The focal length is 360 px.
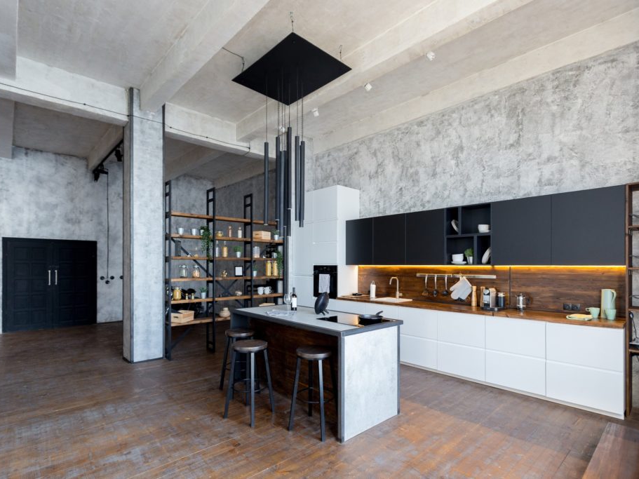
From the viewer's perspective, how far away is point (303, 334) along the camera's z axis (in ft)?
12.5

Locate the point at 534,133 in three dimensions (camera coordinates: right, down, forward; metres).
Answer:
(2.66, -1.31, 4.51)

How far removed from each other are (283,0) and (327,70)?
1.00 m

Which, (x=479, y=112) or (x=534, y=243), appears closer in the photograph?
(x=534, y=243)

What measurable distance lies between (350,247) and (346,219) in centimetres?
52

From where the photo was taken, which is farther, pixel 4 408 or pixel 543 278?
pixel 543 278

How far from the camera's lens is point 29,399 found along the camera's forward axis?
12.5ft

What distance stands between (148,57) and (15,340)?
6.08 meters

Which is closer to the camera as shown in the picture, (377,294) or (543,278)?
(543,278)

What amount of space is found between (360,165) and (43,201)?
738cm

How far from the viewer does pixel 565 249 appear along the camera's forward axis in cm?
397

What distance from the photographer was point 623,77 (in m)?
3.89

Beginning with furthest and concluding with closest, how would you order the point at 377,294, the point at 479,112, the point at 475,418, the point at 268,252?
the point at 268,252 > the point at 377,294 > the point at 479,112 > the point at 475,418

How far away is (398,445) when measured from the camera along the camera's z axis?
2.93 m

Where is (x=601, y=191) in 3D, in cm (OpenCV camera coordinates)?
(286, -48, 373)

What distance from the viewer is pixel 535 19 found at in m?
3.89

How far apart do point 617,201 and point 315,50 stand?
3470 mm

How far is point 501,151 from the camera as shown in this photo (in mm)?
4808

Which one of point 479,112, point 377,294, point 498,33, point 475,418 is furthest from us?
point 377,294

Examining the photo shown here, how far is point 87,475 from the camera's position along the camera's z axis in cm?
246

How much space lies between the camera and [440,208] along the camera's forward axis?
513 centimetres

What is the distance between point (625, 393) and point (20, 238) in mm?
10591

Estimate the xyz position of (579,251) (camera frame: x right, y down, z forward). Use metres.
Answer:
(2.75, 0.13, 3.88)
